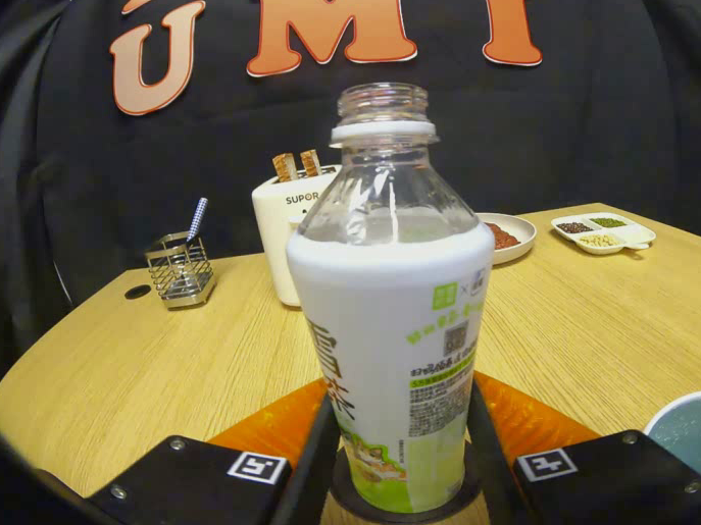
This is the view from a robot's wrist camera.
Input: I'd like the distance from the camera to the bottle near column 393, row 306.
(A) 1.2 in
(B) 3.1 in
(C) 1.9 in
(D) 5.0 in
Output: B
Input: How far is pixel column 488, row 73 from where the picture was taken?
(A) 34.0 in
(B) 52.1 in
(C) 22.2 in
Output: C
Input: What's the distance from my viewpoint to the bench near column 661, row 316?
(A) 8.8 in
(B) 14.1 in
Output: A
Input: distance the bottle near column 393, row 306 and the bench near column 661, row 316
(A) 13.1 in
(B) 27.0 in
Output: A
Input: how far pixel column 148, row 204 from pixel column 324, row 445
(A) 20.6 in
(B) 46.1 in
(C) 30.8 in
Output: C
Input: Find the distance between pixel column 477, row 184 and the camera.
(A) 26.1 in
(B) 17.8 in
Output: A
